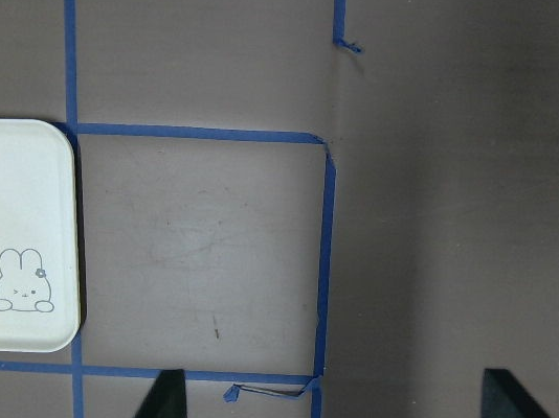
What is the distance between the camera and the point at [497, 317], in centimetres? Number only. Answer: 46.3
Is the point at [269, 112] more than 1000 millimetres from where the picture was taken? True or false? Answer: false
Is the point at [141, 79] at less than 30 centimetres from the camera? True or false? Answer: false
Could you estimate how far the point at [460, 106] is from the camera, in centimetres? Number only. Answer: 43.3
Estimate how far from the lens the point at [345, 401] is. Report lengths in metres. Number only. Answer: 0.485
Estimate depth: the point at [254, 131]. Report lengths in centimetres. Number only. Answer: 44.6
